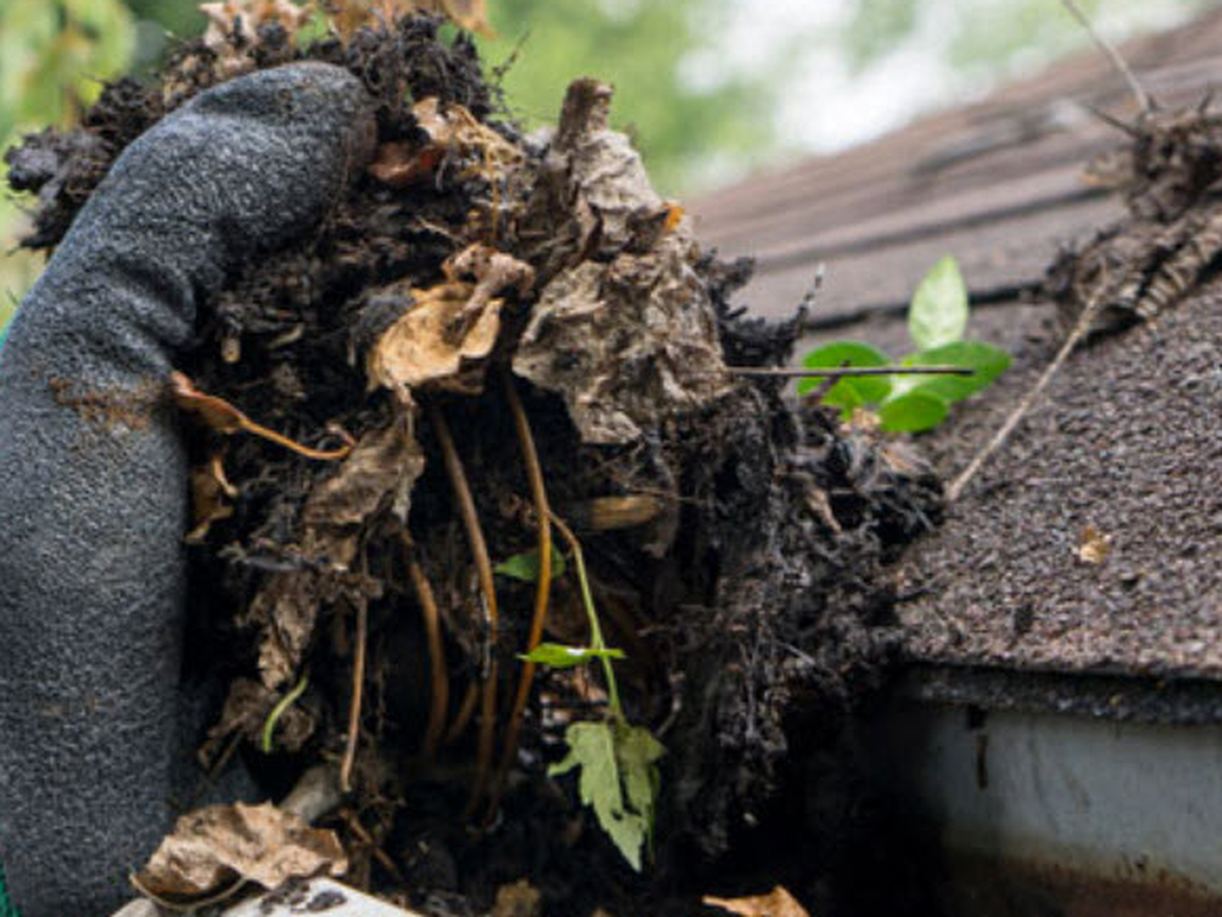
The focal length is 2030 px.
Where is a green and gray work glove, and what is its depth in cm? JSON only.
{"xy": [13, 595], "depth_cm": 37.9}
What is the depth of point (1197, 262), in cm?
47.3
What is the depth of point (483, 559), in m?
0.375
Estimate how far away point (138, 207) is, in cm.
39.0
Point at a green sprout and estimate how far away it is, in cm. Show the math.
Position in the image: (915, 372)
Edge pixels: (807, 399), (968, 332)
Span in the image = √((968 - 807)² + (399 - 332)²) = 174 px
Actual span ≈ 3.8 cm
Depth = focal length × actual span / span in the image = 2030 × 3.8 / 174 = 44.3 cm
